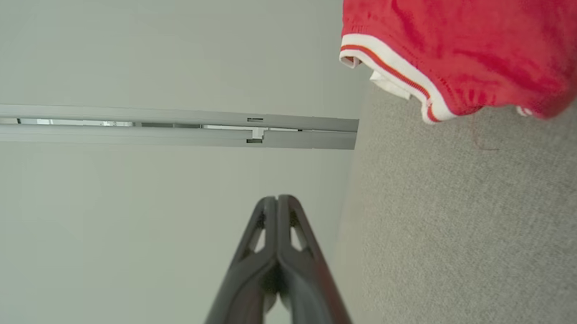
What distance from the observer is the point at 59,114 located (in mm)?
419

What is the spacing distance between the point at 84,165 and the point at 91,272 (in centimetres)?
17.9

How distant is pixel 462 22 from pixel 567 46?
3.5 cm

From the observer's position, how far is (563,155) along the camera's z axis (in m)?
0.138

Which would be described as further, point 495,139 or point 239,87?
point 239,87

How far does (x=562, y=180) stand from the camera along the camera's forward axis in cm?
13.9

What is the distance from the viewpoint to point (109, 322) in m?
0.555

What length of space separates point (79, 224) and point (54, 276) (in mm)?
106

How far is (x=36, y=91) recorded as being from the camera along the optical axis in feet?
1.336

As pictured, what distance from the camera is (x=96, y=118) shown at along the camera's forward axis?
42.7 cm

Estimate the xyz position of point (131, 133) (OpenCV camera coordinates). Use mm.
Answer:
(-199, -37, 438)

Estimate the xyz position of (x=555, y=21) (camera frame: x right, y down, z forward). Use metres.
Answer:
(0.081, -0.042, 0.111)

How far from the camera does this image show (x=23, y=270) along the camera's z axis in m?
0.493

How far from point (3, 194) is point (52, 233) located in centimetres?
8.2

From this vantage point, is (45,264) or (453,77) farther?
(45,264)

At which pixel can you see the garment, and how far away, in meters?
(474, 15), 0.130 meters

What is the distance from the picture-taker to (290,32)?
1.413ft

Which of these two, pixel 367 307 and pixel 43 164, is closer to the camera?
pixel 367 307
